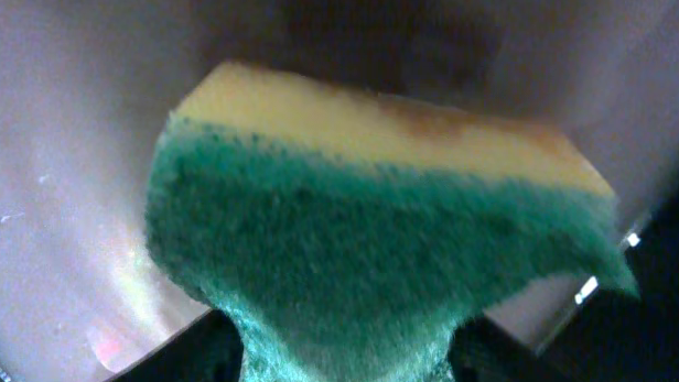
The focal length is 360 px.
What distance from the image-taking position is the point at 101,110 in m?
0.069

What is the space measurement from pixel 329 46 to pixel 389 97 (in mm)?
14

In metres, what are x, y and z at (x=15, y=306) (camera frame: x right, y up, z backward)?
(-0.096, -0.034, -0.107)

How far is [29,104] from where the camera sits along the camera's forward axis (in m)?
0.068

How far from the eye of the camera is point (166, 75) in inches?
2.54

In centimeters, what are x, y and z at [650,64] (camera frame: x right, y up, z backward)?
(5.6, 2.3, -6.3)

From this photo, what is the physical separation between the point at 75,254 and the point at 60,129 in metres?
0.039

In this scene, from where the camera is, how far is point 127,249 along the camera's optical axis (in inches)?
3.62

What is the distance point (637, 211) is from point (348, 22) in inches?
3.20

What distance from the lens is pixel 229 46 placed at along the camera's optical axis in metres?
0.062

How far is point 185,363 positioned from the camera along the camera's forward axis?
0.199ft

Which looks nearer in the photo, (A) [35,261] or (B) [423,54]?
(B) [423,54]

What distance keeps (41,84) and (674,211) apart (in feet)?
0.454

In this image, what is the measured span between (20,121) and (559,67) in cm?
10.3

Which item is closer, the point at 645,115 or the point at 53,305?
the point at 645,115

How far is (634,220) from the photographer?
0.281ft

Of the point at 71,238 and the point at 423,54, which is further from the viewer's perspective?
the point at 71,238

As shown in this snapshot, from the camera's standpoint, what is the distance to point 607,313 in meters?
0.109

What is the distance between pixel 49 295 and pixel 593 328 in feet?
0.549

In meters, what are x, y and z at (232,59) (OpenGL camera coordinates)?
(-0.019, 0.023, -0.063)

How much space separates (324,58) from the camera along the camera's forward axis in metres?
0.063
